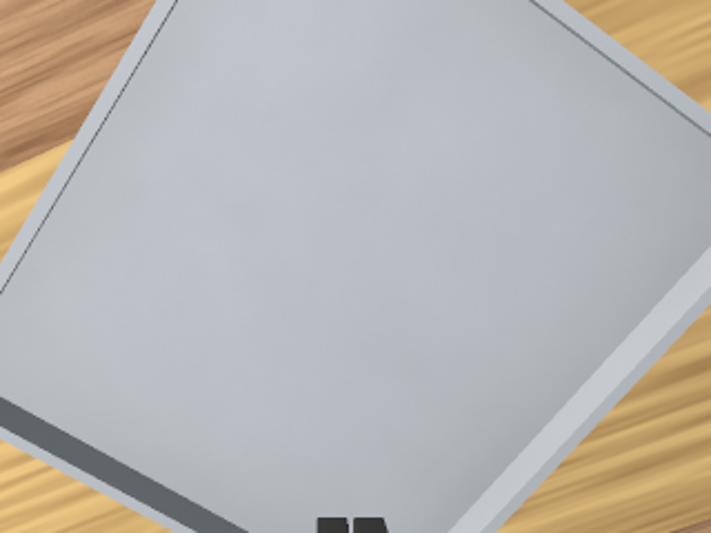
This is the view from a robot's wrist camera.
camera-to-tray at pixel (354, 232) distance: 286mm
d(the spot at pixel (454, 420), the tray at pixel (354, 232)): 77mm
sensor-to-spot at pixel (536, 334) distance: 304mm
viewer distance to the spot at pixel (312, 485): 320mm
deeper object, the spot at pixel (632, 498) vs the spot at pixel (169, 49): the spot at pixel (632, 498)
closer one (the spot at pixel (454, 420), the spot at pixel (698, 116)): the spot at pixel (698, 116)
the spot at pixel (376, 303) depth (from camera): 296mm
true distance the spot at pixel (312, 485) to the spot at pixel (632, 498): 115mm
